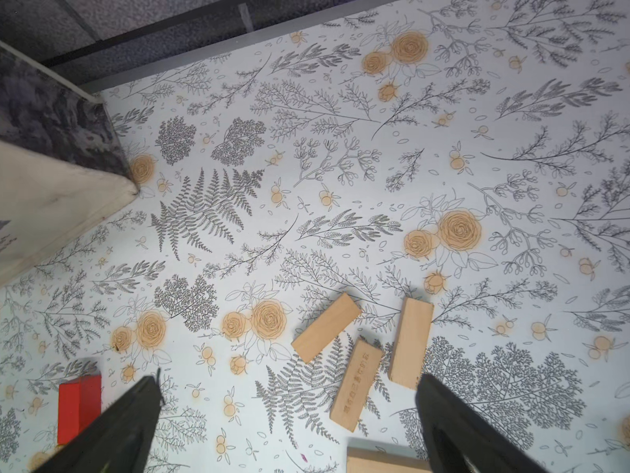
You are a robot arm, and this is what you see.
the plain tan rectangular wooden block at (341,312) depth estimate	269 mm
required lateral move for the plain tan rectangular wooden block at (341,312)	right
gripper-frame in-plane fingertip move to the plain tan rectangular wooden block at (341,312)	right 57 mm / down 95 mm
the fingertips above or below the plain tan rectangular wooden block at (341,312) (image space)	below
